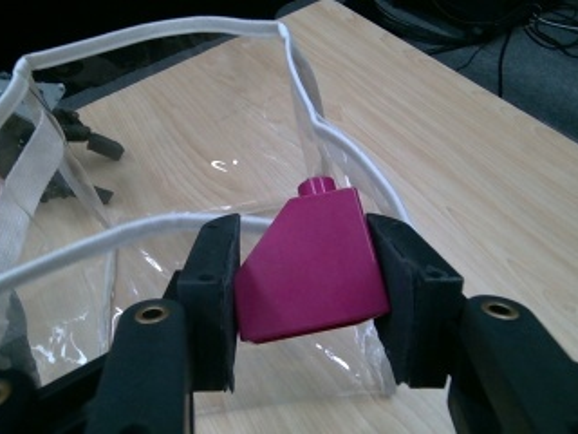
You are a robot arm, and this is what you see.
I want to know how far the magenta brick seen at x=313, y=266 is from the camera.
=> Roughly 8.9 cm
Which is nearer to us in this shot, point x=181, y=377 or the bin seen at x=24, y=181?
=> Point x=181, y=377
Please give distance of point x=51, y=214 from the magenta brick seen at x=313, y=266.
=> Roughly 44.1 cm
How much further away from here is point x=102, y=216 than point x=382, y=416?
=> Roughly 11.8 cm
